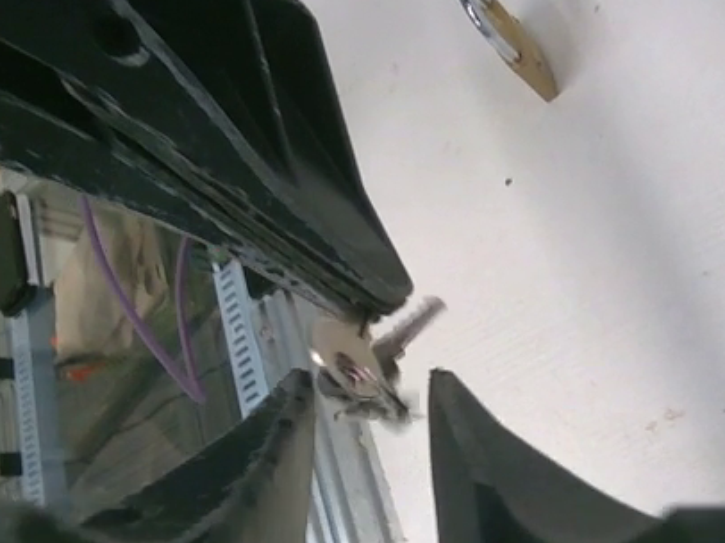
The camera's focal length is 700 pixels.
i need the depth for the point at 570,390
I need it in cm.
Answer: 42.3 cm.
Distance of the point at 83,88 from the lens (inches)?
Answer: 5.1 in.
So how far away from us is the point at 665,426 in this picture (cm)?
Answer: 38.4 cm.
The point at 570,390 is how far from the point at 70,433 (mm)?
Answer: 645 mm.
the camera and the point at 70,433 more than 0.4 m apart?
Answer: Yes.
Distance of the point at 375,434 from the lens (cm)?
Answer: 50.7 cm.
